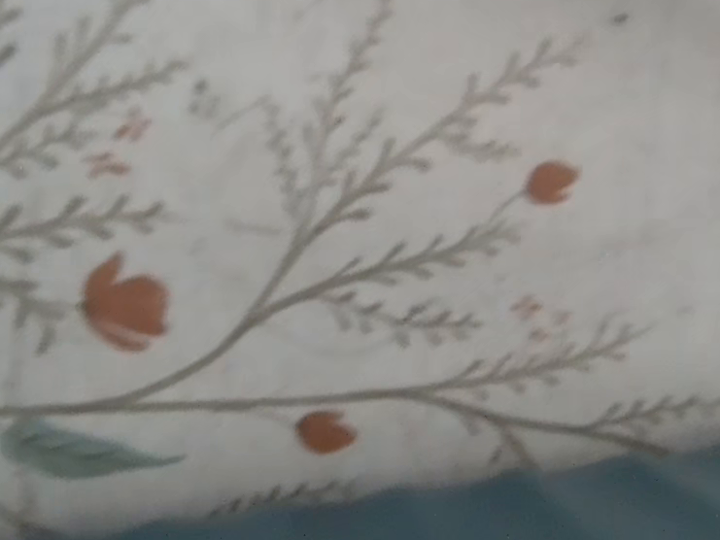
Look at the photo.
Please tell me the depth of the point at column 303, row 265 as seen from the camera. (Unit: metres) Approximately 0.091 metres.
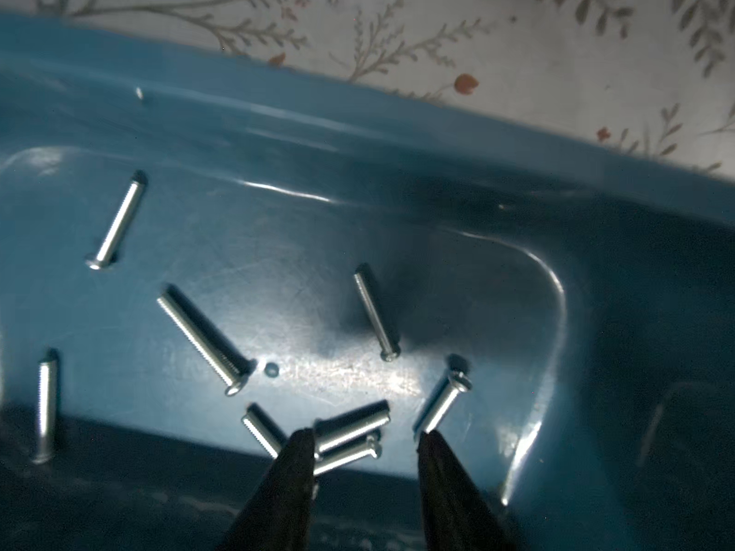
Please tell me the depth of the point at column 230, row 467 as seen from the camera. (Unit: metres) Approximately 0.135 metres.
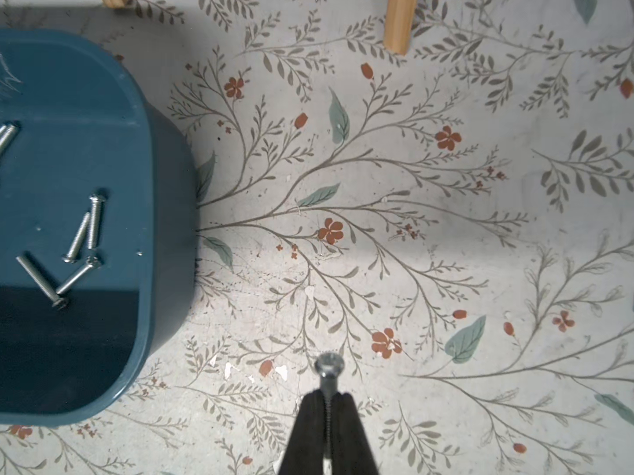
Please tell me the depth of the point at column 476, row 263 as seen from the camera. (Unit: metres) Approximately 0.183 metres.
